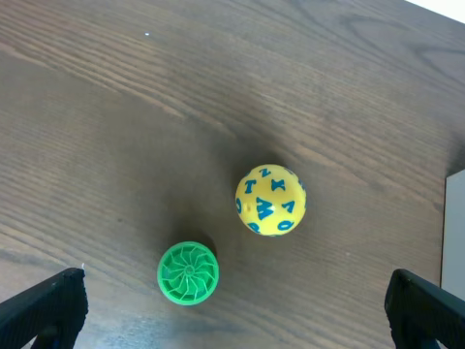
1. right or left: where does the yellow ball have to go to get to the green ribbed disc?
left
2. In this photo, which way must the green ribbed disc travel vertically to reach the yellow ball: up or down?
up
